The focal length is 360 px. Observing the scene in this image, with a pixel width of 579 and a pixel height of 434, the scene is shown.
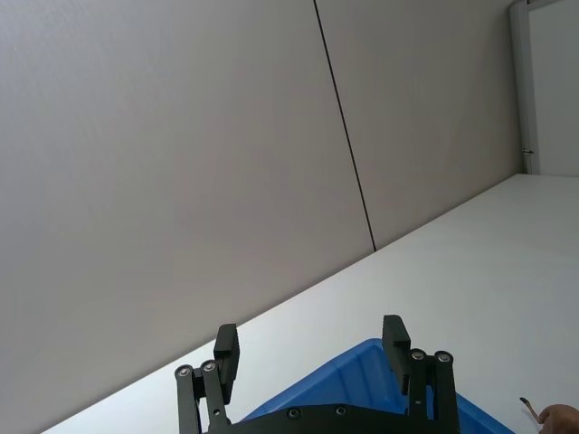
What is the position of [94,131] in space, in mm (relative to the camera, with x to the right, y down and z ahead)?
(-246, -100, 443)

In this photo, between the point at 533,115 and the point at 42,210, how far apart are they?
35.07 inches

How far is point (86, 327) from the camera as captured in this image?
0.467 metres

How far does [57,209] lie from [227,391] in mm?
394

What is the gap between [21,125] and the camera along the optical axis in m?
0.408

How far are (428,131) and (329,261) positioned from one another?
0.319 m

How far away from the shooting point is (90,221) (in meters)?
0.454

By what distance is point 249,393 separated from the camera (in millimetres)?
417

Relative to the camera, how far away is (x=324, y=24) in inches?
22.13

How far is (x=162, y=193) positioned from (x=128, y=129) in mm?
93

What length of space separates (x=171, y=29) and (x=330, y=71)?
0.250 m

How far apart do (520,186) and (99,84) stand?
795 mm

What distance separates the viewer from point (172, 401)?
439 millimetres

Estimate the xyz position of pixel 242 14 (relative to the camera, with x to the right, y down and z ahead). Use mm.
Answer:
(-70, -281, 504)

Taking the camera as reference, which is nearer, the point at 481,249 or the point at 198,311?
the point at 198,311

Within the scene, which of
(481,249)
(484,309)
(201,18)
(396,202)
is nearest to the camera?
(484,309)

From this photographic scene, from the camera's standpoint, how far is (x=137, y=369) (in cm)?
50.4

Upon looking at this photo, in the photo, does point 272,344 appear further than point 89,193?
Yes

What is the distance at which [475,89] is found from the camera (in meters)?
0.727

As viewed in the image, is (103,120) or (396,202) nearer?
(103,120)

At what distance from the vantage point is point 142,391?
1.546 ft

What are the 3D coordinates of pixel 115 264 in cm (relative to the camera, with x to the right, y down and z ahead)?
(-23.4, 7.1, 47.3)

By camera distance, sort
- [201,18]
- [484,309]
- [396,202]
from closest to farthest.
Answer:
[484,309] < [201,18] < [396,202]
